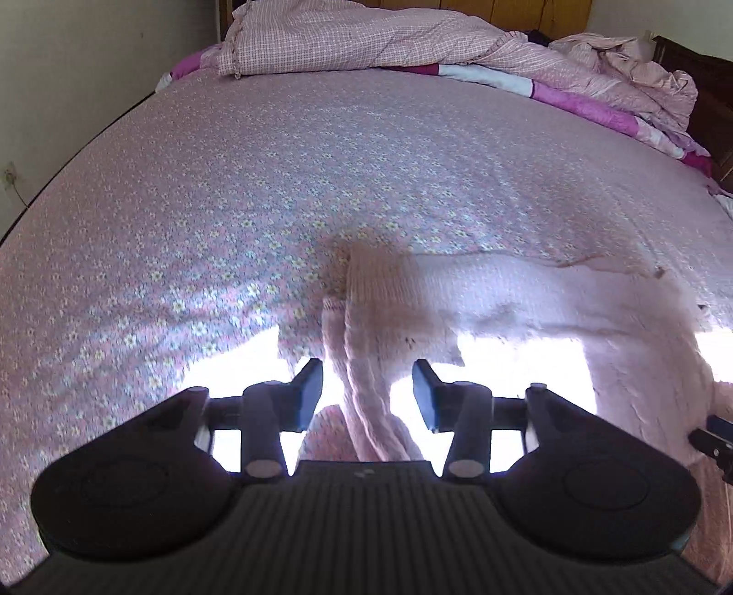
Query: Point to the crumpled pink checked quilt, then give the depth in centimeters.
Result: (366, 41), 71.4 cm
Query: please estimate depth for the sweater near (526, 301)
Result: 29.2 cm.
Query: How far into the scene is point (135, 103), counting from the camera?
Result: 164.7 cm.
